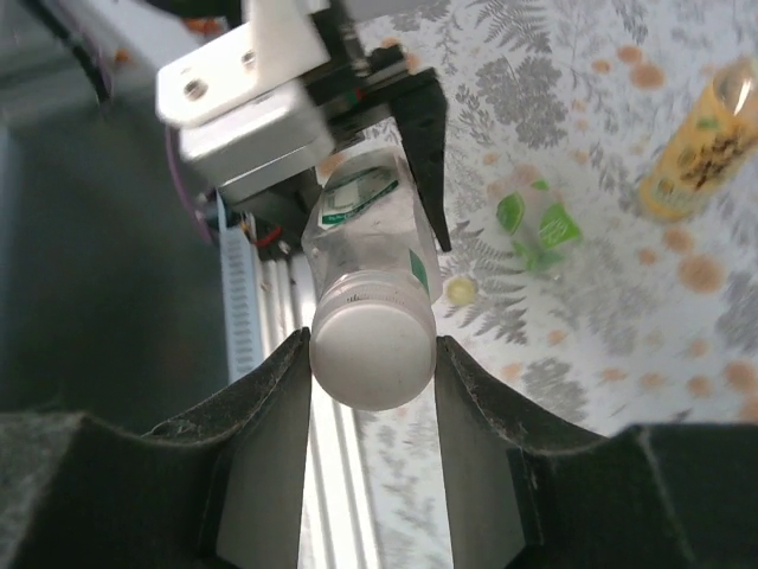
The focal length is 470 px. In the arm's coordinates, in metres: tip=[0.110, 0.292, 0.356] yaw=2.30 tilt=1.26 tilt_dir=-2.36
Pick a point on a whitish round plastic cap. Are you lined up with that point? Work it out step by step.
Whitish round plastic cap: pixel (374, 331)
Spot straight below the gripper: (375, 342)
Error right in the image ≈ 0.002 m
Error up in the image ≈ -0.001 m
Image right, in the arm's axes = (cos(yaw), sin(yaw)) = (cos(2.30), sin(2.30)) = (-0.666, 0.746)
Image up, in the arm's axes = (-sin(yaw), cos(yaw)) = (-0.746, -0.666)
Move = error right · image right + error up · image up = 0.002 · (-0.666, 0.746) + (-0.001) · (-0.746, -0.666) = (-0.001, 0.002) m
Goal = tip + move = (0.110, 0.292) + (-0.001, 0.002) = (0.109, 0.294) m
Length of the move = √((-0.001)² + 0.002²) = 0.002 m
Lined up (within 0.02 m)? 0.002 < 0.02, so yes
